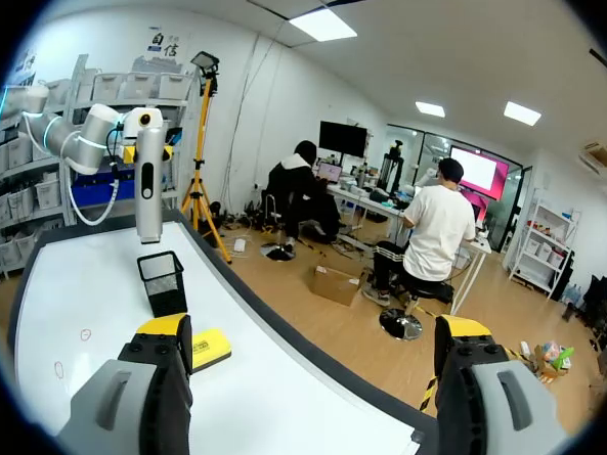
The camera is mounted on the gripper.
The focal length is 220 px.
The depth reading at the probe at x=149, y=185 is 0.27 m.
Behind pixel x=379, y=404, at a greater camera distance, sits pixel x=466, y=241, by 1.00 m.
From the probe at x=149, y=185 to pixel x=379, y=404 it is 0.48 m.
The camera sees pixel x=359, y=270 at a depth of 1.80 m.
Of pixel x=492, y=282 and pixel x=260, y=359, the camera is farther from pixel x=492, y=282.
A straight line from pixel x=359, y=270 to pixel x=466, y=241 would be 0.93 m long.
